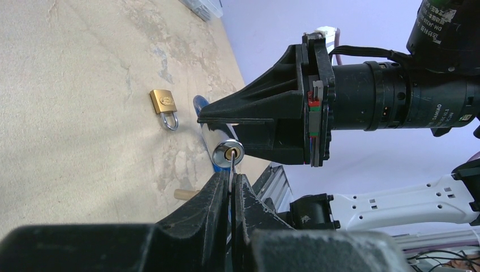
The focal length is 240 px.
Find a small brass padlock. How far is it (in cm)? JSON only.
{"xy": [162, 98], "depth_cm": 32.8}
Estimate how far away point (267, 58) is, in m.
0.70
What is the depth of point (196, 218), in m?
0.08
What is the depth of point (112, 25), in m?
0.30
